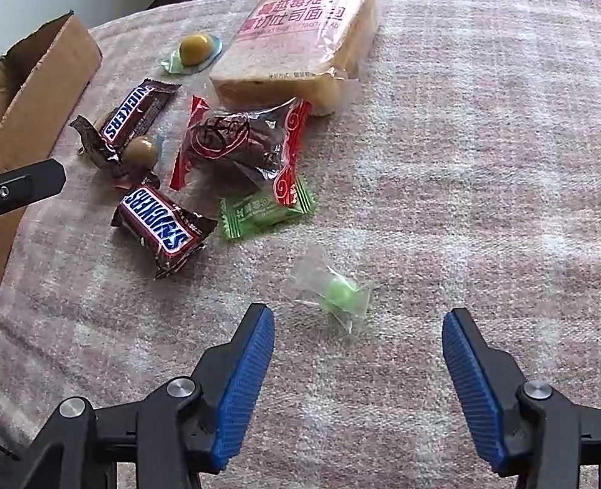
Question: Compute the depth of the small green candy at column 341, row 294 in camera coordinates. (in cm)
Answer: 16.5 centimeters.

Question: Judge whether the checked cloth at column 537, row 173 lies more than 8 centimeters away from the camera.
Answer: Yes.

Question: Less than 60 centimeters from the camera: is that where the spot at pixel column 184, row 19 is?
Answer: Yes.

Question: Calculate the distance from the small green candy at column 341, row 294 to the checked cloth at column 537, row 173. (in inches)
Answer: 4.5 inches.

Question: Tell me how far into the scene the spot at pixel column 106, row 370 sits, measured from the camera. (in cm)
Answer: 18.3 centimeters.

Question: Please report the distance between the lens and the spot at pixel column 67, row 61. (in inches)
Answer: 10.8 inches.

